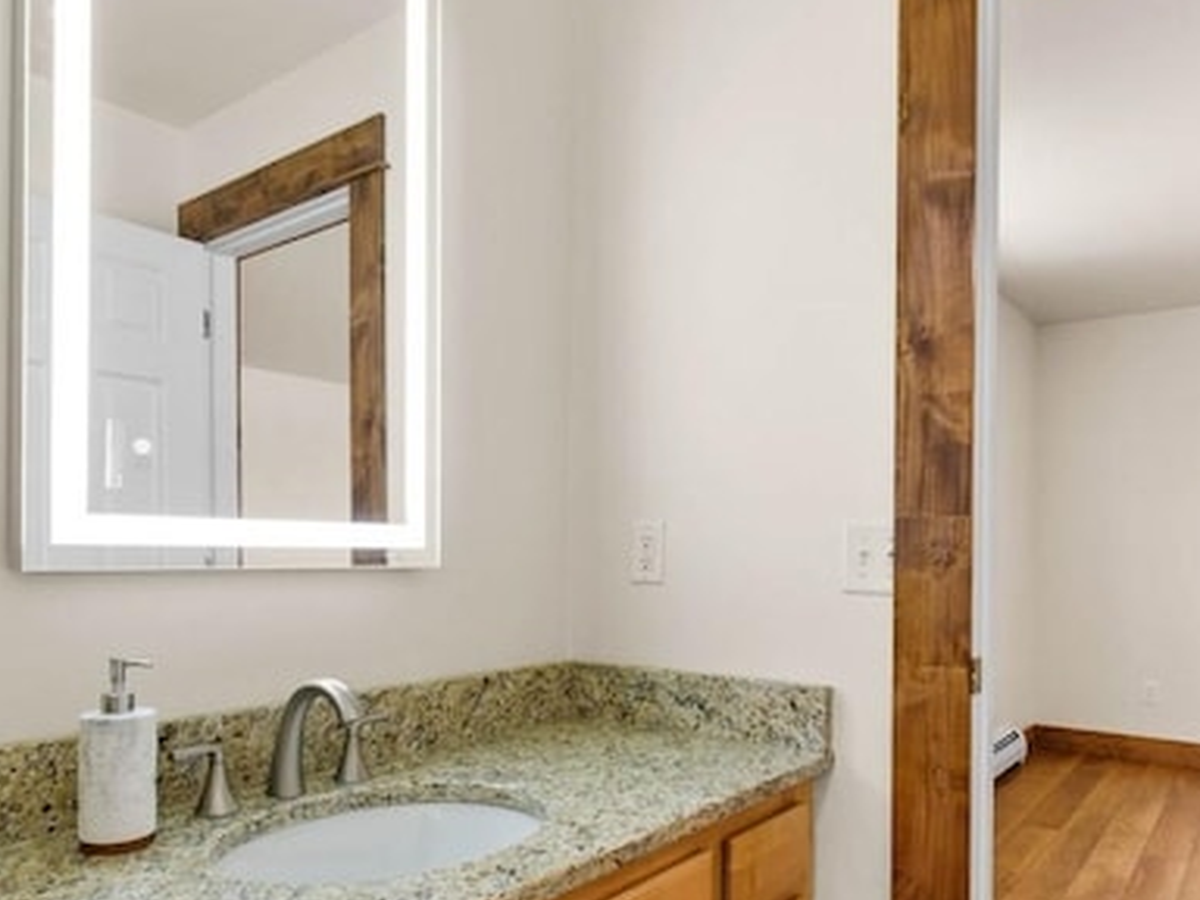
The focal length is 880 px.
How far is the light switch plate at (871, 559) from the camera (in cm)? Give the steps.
Edges: (868, 523), (868, 595)
Actual span ≈ 11.7 cm
Span in pixels = 595 − 523 = 72 px
Distance from the camera = focal length × actual span ÷ span in pixels = 880 × 11.7 ÷ 72 = 143.0 cm
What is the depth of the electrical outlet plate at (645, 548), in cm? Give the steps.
Edges: (648, 520), (646, 584)
Actual span ≈ 12.5 cm
Span in pixels = √((648 − 646)² + (584 − 520)²) = 64 px
Distance from the camera = focal length × actual span ÷ span in pixels = 880 × 12.5 ÷ 64 = 171.9 cm
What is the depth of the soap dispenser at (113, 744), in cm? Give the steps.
Edges: (118, 657), (118, 852)
Actual span ≈ 21.2 cm
Span in pixels = 852 − 657 = 195 px
Distance from the camera = focal length × actual span ÷ span in pixels = 880 × 21.2 ÷ 195 = 95.7 cm
